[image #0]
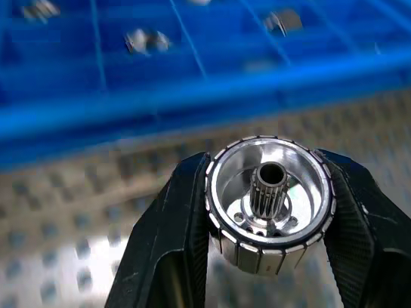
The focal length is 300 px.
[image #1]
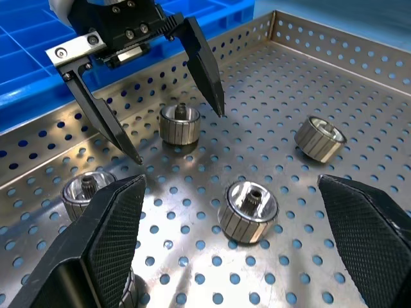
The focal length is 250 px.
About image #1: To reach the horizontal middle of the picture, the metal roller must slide left.
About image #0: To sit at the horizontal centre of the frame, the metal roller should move left.
